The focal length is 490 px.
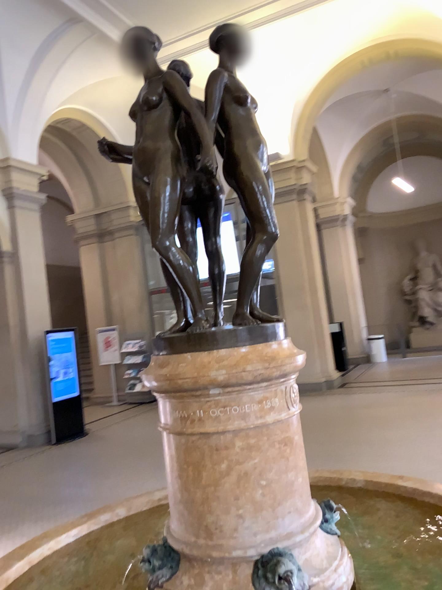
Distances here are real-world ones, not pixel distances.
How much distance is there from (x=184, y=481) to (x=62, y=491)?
1.29m

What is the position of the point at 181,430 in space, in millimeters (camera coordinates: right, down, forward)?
(-116, 399, 1420)

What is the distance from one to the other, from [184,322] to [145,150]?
539 millimetres

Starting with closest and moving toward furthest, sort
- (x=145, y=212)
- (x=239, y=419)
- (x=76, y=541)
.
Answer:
(x=239, y=419) → (x=145, y=212) → (x=76, y=541)

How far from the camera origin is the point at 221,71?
1562 mm

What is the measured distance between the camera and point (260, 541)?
1350 mm

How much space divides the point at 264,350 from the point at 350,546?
941mm

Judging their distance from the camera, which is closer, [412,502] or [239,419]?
[239,419]

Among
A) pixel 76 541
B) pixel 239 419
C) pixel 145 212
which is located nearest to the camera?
pixel 239 419

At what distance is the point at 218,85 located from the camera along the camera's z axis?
154cm

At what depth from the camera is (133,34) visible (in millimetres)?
1517

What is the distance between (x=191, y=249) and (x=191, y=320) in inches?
10.9

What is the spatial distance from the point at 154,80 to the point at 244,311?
0.76 metres

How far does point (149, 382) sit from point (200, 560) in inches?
20.4

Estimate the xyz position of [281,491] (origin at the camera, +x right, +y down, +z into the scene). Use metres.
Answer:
(0.17, 0.56, 1.40)

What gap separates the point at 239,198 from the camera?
150 cm

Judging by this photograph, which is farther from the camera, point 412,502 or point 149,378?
point 412,502

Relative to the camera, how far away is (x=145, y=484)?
8.11 feet

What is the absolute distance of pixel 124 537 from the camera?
2.14m

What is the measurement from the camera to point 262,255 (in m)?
1.48

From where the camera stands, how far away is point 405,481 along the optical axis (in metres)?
2.07

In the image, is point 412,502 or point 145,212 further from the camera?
point 412,502

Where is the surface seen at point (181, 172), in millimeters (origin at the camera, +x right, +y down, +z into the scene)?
(-127, -381, 1551)
